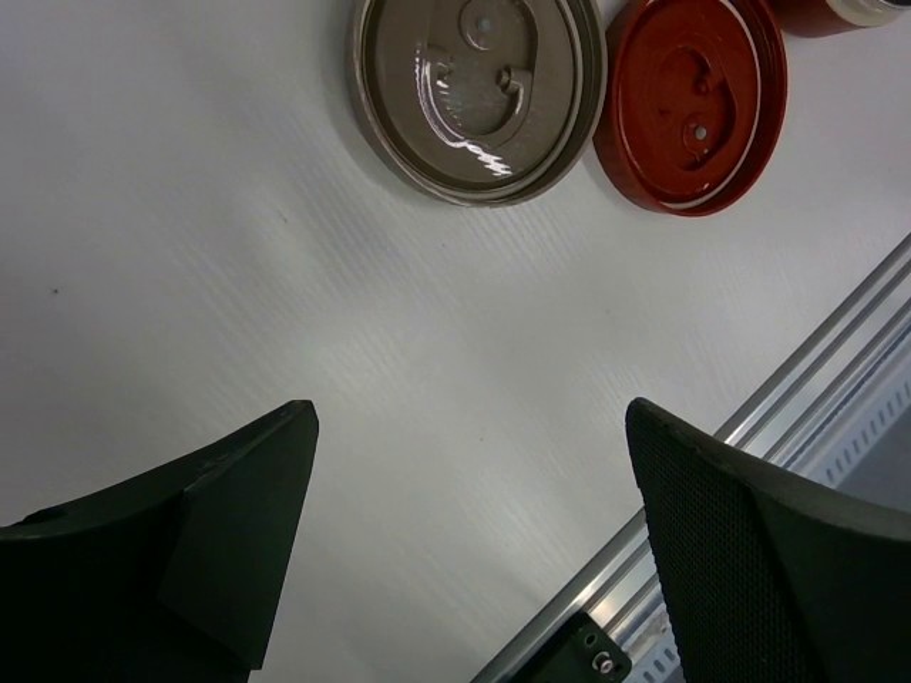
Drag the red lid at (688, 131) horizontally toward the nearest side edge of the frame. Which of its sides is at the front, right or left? right
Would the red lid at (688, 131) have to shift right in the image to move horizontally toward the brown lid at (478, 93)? no
